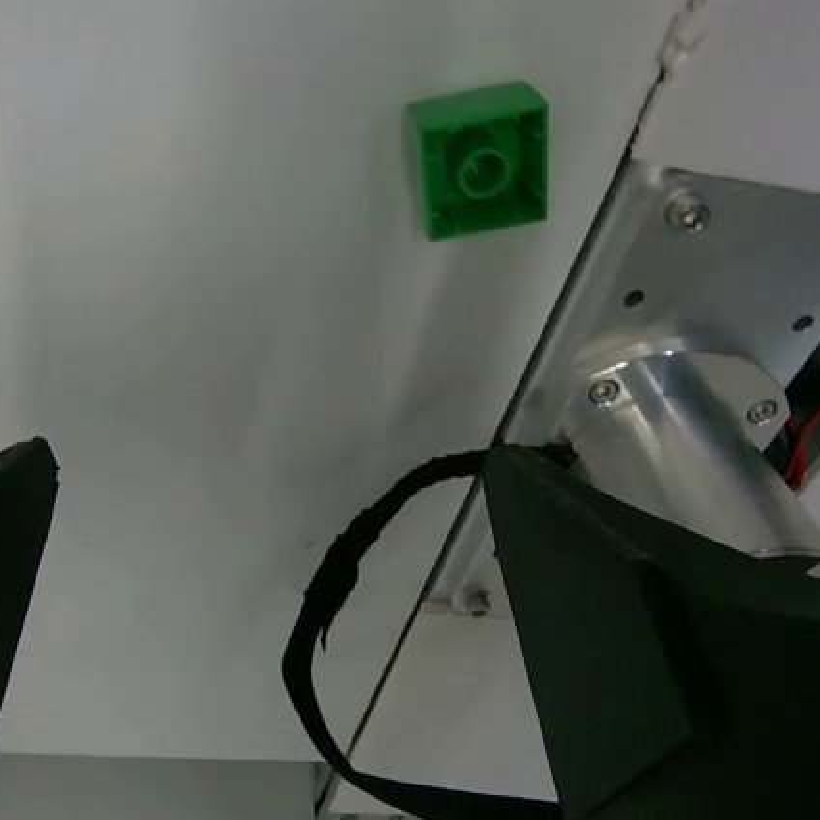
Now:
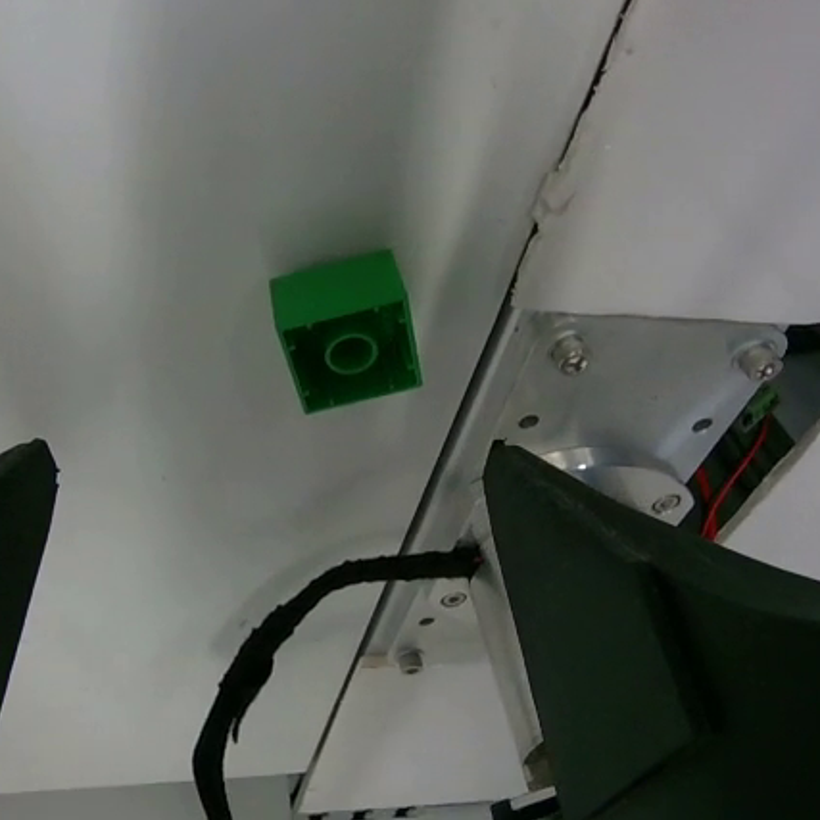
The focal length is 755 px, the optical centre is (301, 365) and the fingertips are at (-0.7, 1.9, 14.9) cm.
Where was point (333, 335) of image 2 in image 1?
[469, 149]
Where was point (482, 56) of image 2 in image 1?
out of view
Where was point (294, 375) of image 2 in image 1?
[426, 191]
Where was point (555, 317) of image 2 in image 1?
[673, 174]
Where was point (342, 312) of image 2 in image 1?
[485, 117]
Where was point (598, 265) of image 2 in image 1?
[720, 118]
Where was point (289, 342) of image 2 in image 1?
[429, 147]
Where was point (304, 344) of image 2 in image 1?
[445, 150]
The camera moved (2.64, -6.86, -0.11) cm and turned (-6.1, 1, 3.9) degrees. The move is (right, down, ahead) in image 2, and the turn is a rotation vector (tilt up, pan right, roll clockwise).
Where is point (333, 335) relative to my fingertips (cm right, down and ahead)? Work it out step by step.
Match in image 1: (469, 149)
Lens distortion: small
Corrected for the turn = (469, 149) rotated by (6.1, -1, -3.9) degrees = (443, 49)
Shift in y = 49 - 335 = -286 px
Pixels from centre = 49 - 365 = -316 px
Depth = (focal length * move down - pixels from centre * move ahead) / shift = (755 * (-6.86) - (-316) * (-0.11)) / (-286) = (-5179.3 - 34.76) / (-286) = -5214.06 / (-286) = 18.2 cm
Right of the camera = (x - centre x) * depth / focal length = (333 - 301) * 18.2 / 755 = 0.8 cm
Down from the camera = (y - centre y) * depth / focal length = (335 - 365) * 18.2 / 755 = -0.7 cm
From the fingertips = (right, down, depth) - fingertips = (0.8, -0.7, 18.2) - (-0.7, 1.9, 14.9) = (1.5, -2.6, 3.3) cm
Would closing now pinch that exact spot? no
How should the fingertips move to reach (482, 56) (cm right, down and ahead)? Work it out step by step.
Match in image 1: out of view, so can't triangulate
Estimated depth ~ 15.8 cm
Right of the camera = (x - centre x) * depth / focal length = (482 - 301) * 15.8 / 755 = 3.8 cm
Down from the camera = (y - centre y) * depth / focal length = (56 - 365) * 15.8 / 755 = -6.5 cm
From the fingertips = (right, down, depth) - fingertips = (3.8, -6.5, 15.8) - (-0.7, 1.9, 14.9) = (4.5, -8.4, 0.9) cm
Would closing now pinch that exact spot? no
